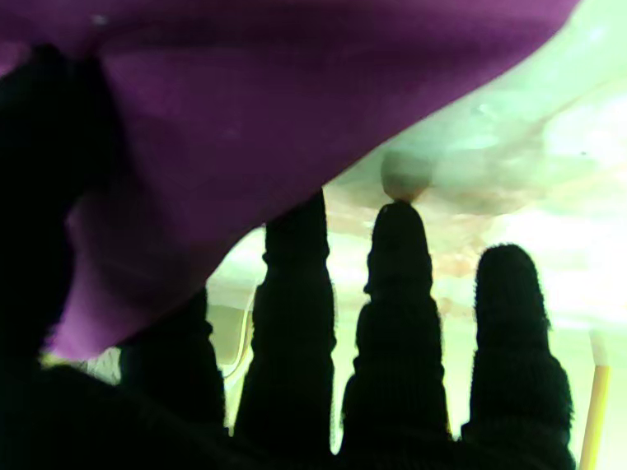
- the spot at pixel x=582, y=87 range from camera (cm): 9.1
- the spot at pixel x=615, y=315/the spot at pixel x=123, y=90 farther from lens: spot at pixel x=615, y=315
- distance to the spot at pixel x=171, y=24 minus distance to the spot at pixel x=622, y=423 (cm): -35.1
